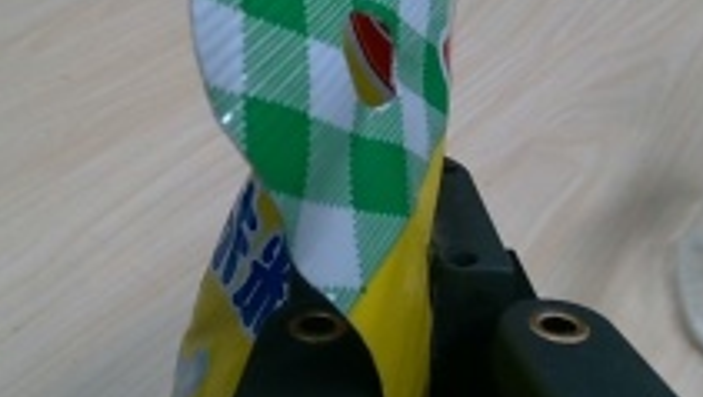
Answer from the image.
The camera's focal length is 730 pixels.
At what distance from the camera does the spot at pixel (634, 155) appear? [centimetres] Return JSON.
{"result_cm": 37.6}
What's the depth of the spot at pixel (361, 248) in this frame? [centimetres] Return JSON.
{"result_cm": 6.7}
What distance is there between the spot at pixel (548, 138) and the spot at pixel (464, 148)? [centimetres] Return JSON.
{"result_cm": 4.7}
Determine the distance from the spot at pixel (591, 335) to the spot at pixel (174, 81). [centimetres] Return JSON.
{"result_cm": 33.2}
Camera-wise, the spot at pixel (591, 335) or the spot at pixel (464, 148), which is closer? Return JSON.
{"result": "spot at pixel (591, 335)"}
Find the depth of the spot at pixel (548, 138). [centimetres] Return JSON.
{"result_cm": 37.6}
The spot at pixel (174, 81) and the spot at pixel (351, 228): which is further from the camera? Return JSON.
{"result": "spot at pixel (174, 81)"}
